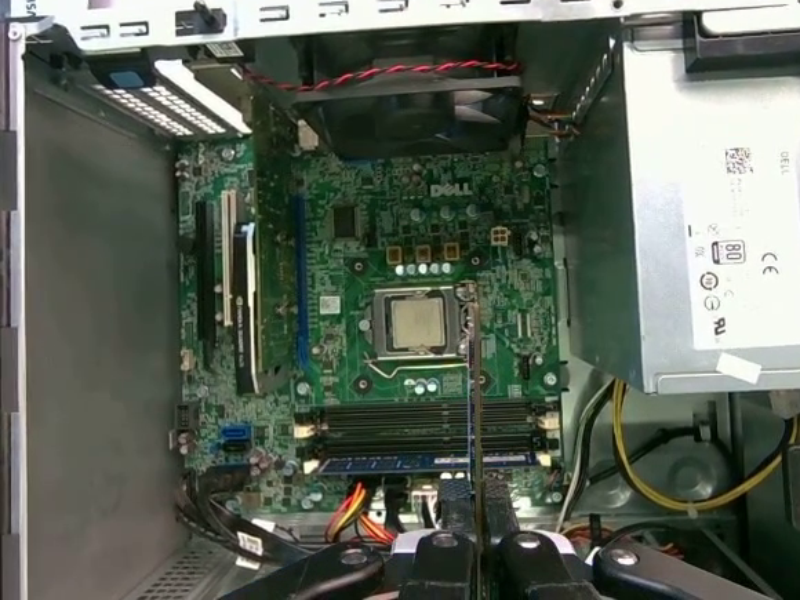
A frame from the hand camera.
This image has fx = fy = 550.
The true width of the processor socket is 2.2 inches.
The green circuit board @ (403, 226) appears at a camera distance of 13.8 inches.
